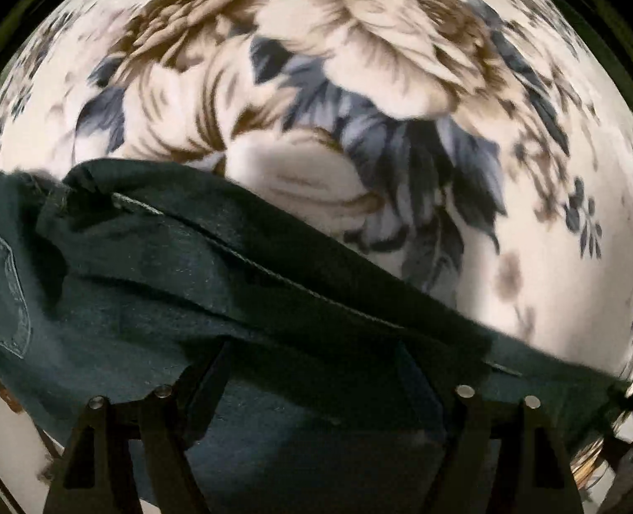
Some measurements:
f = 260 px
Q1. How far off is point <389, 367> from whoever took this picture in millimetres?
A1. Approximately 109 mm

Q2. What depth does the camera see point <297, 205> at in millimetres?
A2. Approximately 107 mm

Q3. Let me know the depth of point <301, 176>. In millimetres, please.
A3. Approximately 106 mm

